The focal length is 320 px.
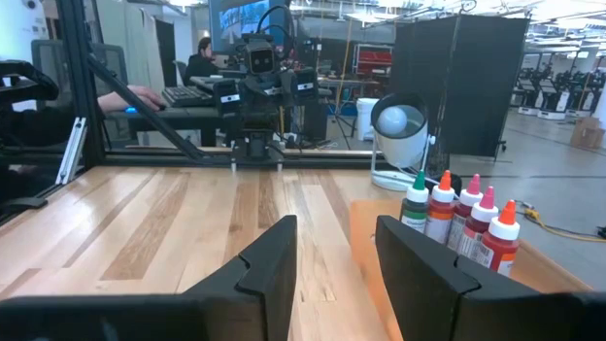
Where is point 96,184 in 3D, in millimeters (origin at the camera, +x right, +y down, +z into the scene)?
(-399, 26, 613)

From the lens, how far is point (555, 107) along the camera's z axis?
15.692 feet

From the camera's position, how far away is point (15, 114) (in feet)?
2.341

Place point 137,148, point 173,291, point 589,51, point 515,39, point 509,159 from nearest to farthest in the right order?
point 173,291 → point 137,148 → point 515,39 → point 509,159 → point 589,51

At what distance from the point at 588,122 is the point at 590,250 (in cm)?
363.7

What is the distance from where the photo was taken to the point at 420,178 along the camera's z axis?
1.337 ft

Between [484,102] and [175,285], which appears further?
[484,102]

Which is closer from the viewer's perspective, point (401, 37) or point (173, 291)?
point (173, 291)

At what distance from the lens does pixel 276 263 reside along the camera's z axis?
7.1 centimetres

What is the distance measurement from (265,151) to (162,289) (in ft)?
1.483

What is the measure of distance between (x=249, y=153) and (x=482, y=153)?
12.551ft

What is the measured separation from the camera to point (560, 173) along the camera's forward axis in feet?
12.075

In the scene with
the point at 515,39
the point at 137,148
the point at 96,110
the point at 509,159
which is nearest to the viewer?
the point at 96,110

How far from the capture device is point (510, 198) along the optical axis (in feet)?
9.479

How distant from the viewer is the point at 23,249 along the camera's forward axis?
402mm

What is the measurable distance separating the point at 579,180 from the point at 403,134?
4086mm

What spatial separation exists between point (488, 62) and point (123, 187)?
403.7cm

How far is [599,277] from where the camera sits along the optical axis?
5.949 feet

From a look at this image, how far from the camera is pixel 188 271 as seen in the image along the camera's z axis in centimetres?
37.9

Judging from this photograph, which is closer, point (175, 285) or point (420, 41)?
point (175, 285)

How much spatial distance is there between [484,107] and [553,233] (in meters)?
1.827

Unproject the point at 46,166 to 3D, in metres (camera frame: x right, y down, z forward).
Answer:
(-0.556, -0.008, 0.686)

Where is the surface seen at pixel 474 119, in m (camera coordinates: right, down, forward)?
(2.027, -0.597, 3.702)
